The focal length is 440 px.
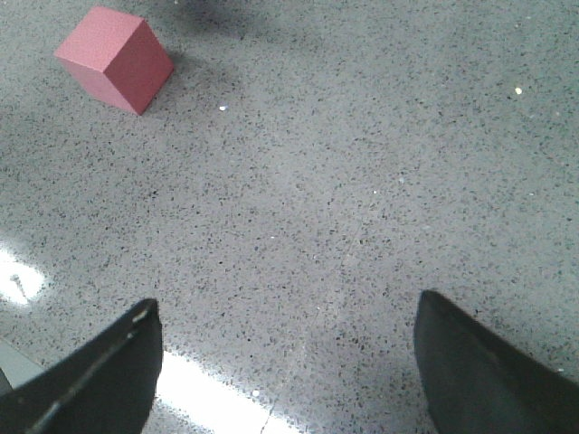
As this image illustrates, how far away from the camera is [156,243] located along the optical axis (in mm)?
346

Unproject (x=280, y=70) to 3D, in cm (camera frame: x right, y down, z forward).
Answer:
(-0.5, -11.9, 39.3)

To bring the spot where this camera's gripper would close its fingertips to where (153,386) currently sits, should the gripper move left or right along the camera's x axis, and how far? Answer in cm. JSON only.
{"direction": "left", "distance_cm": 3.4}

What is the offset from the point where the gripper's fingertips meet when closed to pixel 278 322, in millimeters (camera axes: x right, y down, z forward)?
(-9, 46, 184)

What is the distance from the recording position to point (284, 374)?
0.285 metres

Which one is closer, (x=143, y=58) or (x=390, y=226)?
(x=390, y=226)

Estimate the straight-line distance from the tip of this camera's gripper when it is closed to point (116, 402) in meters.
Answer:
0.048

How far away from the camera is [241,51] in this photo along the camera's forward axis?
1.355 ft

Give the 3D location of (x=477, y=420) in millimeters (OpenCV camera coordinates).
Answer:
(35, 40, 83)

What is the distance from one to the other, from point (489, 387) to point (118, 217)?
33.5cm

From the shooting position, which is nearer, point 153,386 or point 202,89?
point 153,386

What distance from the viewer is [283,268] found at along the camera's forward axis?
31.6cm

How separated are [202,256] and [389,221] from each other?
13.9 cm

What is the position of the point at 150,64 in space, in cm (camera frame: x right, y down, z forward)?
(-11.9, -12.4, 39.3)

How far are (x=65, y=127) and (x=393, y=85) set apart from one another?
29.9 centimetres

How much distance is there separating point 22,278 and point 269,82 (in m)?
0.258

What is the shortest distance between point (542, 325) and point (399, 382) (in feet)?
0.299

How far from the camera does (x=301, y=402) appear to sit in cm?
27.7

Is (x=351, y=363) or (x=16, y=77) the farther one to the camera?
(x=16, y=77)

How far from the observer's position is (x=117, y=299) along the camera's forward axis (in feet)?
1.092

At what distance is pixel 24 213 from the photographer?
0.386 metres

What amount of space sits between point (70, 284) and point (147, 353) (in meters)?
0.284

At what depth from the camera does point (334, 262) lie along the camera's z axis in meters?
0.309

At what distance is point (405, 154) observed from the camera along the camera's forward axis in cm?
33.3

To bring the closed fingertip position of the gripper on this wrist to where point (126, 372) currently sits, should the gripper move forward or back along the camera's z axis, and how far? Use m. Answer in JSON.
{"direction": "back", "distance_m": 0.027}

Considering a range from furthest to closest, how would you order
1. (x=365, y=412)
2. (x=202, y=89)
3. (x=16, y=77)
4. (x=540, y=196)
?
(x=16, y=77)
(x=202, y=89)
(x=540, y=196)
(x=365, y=412)

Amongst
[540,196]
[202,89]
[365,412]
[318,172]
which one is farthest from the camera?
[202,89]
